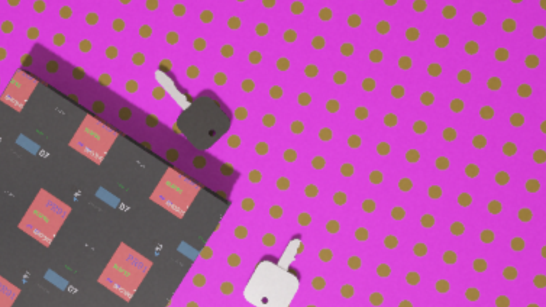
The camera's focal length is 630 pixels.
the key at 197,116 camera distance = 13.5 inches
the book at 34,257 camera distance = 13.2 inches
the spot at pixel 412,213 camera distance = 13.5 inches
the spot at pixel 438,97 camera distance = 13.4 inches
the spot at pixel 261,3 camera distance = 13.5 inches
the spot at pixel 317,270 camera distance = 13.6 inches
